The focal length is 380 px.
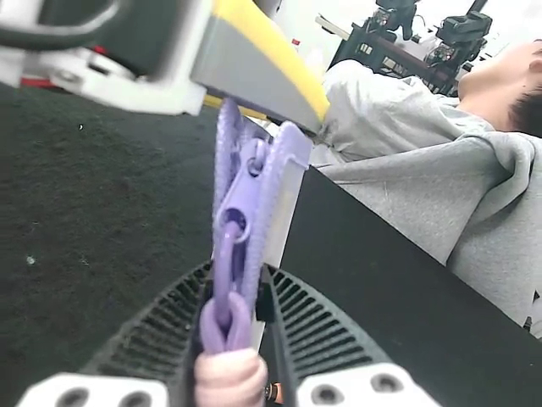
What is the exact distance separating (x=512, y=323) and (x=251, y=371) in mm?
467

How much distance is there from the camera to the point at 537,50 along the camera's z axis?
59.5 cm

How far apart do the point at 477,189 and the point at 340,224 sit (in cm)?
19.2

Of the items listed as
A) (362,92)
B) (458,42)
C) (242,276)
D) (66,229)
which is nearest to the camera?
(242,276)

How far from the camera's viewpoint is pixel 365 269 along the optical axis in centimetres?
43.1

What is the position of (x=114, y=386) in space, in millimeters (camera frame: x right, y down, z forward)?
(-30, 37, 76)

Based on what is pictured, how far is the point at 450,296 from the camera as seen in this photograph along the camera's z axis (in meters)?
0.447

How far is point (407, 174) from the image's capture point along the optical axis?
1.749 ft

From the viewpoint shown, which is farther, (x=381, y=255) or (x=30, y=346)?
(x=381, y=255)

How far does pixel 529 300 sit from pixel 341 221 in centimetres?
30.2

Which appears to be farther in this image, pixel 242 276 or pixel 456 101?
pixel 456 101

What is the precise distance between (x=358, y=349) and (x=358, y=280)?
0.337 meters

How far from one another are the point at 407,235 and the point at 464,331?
162mm

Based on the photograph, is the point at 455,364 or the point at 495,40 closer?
the point at 455,364

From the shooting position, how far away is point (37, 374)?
24.0 cm

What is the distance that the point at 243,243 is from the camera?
11.7 cm

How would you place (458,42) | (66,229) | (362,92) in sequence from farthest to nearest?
(458,42) → (362,92) → (66,229)

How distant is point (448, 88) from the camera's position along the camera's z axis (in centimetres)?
103.3

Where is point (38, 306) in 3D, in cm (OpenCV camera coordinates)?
(-16.1, 7.7, 27.1)

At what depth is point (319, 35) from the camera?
79.56 inches

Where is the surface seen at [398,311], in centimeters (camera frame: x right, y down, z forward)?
(13.7, 11.8, 39.9)

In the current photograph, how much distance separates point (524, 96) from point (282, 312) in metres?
0.641

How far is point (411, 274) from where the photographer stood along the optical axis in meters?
0.454
